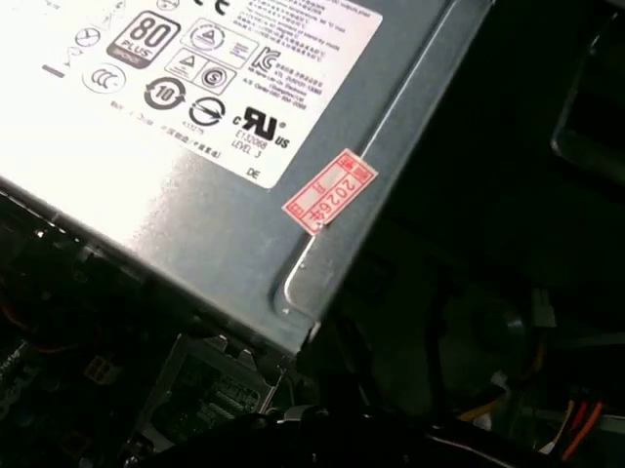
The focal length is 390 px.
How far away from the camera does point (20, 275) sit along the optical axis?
175 mm

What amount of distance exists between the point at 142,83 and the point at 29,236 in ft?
0.530

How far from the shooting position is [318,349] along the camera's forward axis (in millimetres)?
195

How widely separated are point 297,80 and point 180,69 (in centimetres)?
2.0

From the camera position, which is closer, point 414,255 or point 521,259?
point 521,259

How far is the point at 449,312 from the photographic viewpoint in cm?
20.7

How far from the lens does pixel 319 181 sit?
60mm

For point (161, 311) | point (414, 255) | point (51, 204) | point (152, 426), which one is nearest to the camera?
point (51, 204)

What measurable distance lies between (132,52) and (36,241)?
0.530 ft

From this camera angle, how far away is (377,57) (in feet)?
0.227

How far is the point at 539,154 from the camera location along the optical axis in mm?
121

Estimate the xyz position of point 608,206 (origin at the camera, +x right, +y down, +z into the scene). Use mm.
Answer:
(97, -11, 125)

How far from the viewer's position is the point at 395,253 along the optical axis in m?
0.217

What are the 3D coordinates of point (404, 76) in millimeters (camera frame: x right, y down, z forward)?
(16, -29, 68)

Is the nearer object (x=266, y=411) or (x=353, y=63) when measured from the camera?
(x=353, y=63)

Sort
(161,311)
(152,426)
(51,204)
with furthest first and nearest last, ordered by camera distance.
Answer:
(161,311), (152,426), (51,204)

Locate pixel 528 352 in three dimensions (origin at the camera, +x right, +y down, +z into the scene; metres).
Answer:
(0.111, 0.058, 0.197)

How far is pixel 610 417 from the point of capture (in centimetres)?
14.2

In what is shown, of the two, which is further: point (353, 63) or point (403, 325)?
point (403, 325)

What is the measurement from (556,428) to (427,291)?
0.277ft

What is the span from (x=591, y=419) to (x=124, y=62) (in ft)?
0.594

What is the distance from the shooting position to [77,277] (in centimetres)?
19.5

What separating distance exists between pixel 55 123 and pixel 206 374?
146 millimetres
